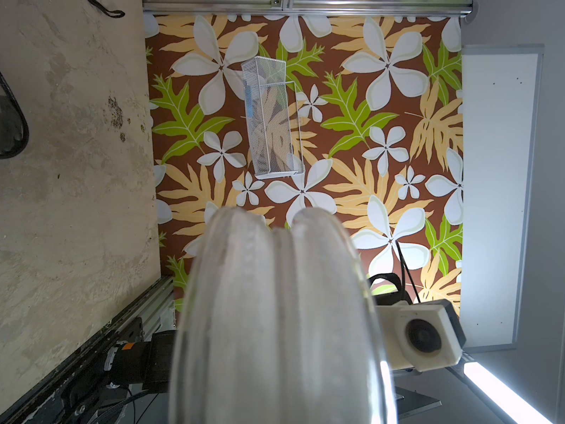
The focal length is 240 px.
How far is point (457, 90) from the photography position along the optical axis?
0.753 m

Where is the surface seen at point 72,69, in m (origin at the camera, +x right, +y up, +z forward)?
(-0.329, 0.210, 0.364)

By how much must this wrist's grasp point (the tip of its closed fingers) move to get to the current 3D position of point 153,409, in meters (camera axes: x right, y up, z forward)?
(-0.096, -0.089, 0.083)

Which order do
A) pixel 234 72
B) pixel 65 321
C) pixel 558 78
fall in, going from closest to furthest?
pixel 65 321 → pixel 234 72 → pixel 558 78

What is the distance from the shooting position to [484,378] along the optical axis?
0.667 metres

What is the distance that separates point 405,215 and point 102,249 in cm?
78.8

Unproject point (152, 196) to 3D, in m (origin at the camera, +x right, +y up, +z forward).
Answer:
(-0.341, 0.039, 0.614)

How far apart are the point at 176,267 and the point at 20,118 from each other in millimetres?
543

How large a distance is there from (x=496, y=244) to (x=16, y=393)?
45.94 inches

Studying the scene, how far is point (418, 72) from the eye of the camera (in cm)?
73.9

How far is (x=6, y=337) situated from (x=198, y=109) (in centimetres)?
60.7

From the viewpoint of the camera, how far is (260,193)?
72.2 cm

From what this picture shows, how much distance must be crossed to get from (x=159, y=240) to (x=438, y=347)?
0.736 meters

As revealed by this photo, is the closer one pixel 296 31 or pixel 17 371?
pixel 17 371

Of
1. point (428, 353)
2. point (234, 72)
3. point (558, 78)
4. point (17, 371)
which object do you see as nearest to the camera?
point (428, 353)

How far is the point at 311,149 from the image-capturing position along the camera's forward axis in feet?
2.370

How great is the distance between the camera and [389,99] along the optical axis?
734 mm

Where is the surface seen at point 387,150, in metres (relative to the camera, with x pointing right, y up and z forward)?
(0.324, 0.179, 0.740)

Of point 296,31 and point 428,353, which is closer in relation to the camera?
point 428,353

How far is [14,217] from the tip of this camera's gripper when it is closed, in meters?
0.359

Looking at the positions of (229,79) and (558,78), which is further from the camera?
(558,78)

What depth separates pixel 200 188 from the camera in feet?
2.343

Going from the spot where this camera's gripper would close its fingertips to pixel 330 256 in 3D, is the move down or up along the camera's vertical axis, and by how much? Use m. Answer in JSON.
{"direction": "up", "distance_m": 0.036}

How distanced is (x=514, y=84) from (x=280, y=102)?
761 mm

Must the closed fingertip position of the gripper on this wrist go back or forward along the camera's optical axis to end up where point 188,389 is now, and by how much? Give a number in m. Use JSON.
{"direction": "back", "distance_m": 0.034}

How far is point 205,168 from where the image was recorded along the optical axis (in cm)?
71.1

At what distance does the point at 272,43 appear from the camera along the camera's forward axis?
27.56 inches
